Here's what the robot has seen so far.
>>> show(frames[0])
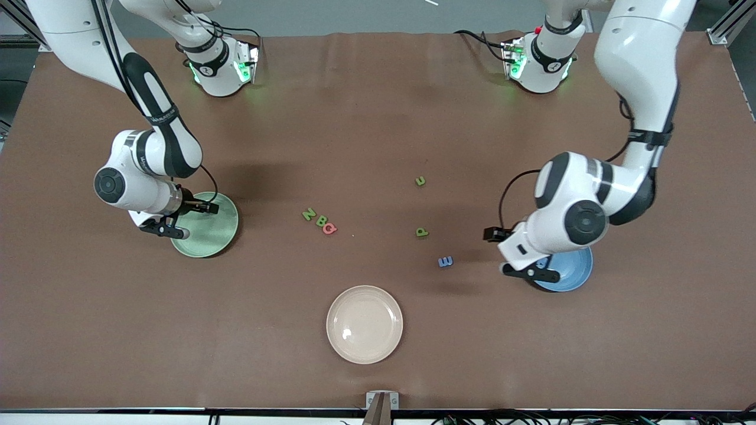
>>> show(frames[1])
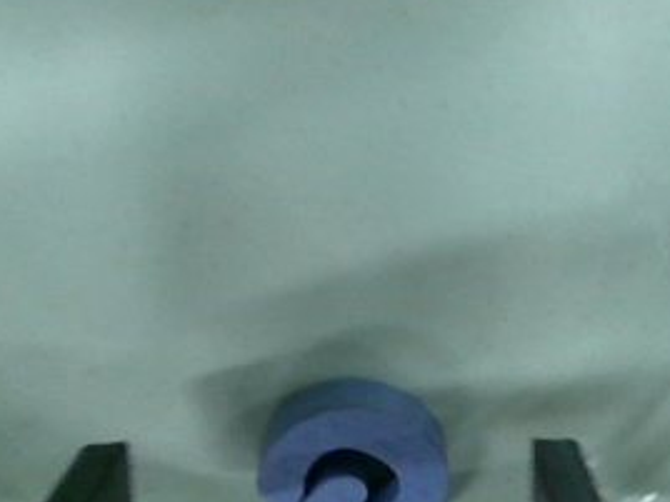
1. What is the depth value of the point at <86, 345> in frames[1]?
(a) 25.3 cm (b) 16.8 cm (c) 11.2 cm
(b)
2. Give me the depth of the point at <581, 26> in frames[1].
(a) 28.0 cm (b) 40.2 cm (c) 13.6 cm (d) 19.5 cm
(c)
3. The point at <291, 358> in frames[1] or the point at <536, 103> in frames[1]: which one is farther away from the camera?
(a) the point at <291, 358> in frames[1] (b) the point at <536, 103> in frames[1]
(a)
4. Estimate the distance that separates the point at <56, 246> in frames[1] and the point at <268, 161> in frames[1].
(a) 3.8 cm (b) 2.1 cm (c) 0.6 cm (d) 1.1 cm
(a)
